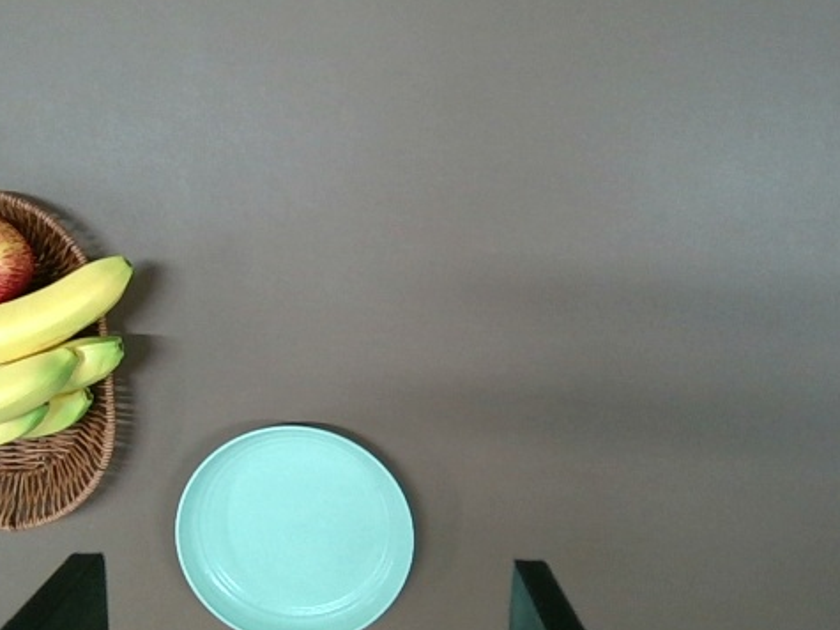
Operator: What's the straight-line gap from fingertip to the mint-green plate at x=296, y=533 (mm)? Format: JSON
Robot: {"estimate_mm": 439}
